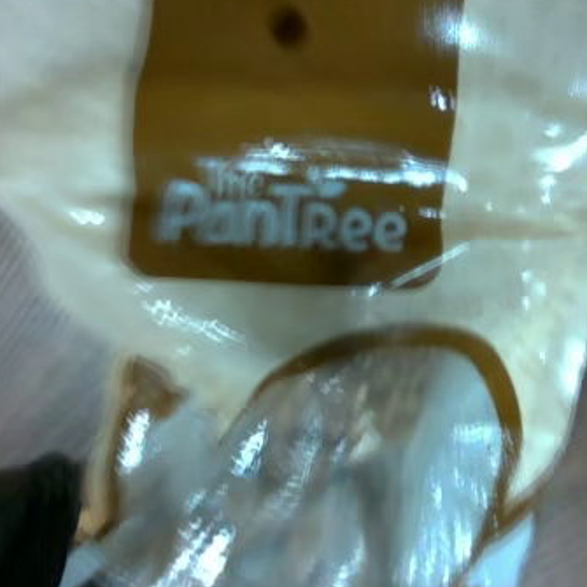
Query: How would the gripper need to translate, in its own coordinates, for its tips to touch the packet?
Result: You'd move 0.9cm to the left, 4.0cm up and 5.9cm forward.
